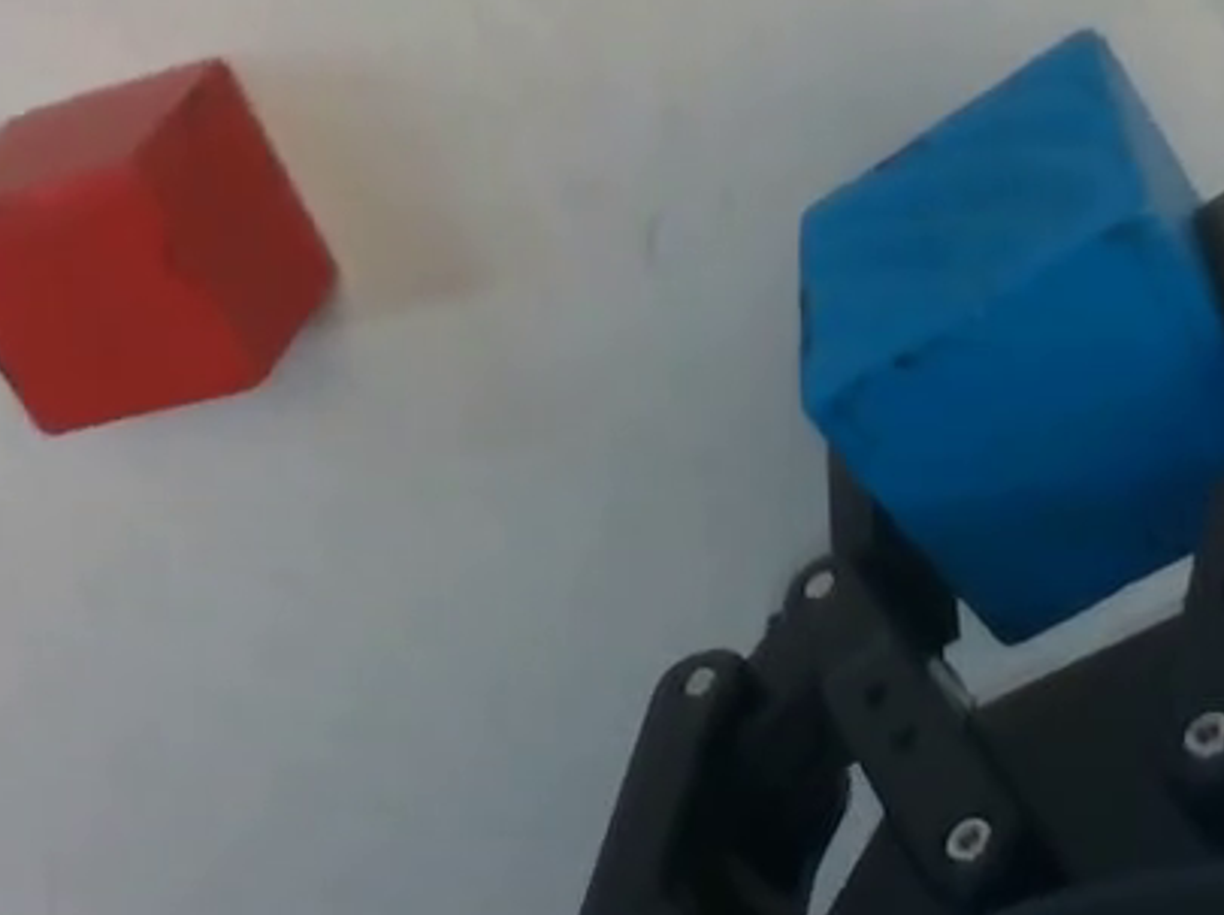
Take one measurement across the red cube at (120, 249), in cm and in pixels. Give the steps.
True span ≈ 6.9 cm
Opposite edges: (45, 107), (201, 400)
Span in pixels = √((201 − 45)² + (400 − 107)²) = 332 px
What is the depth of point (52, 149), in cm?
34.8
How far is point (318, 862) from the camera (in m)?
0.516
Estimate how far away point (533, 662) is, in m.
0.461
